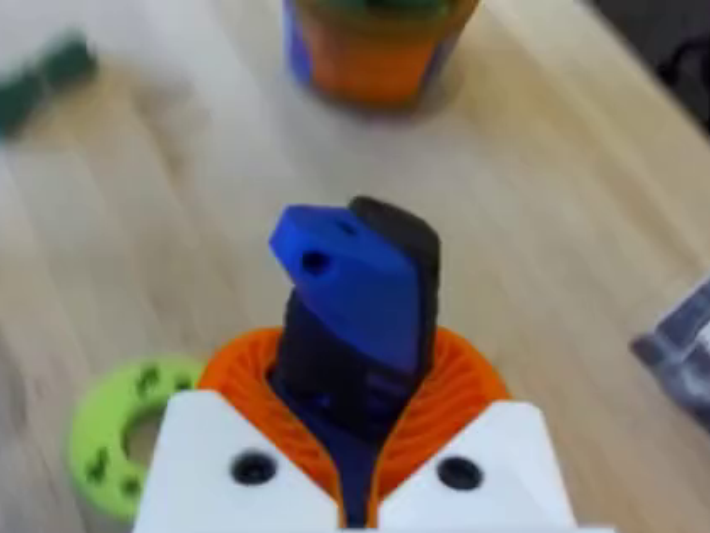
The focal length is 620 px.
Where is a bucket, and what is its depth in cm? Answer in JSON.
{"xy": [369, 53], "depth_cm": 40.0}
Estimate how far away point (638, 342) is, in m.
0.405
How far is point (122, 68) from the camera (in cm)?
44.2
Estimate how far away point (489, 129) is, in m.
0.462
